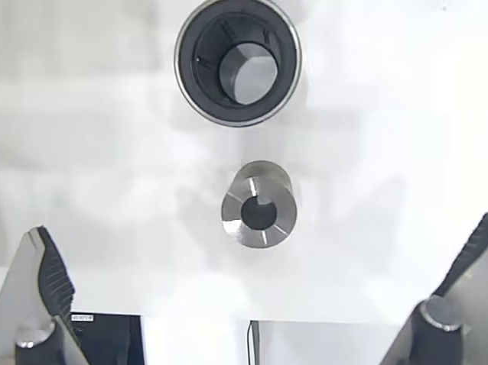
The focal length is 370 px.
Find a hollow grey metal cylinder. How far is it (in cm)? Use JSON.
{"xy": [260, 204], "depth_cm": 18.1}
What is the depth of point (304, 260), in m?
0.239
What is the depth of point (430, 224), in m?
0.226
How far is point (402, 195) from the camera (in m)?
0.223
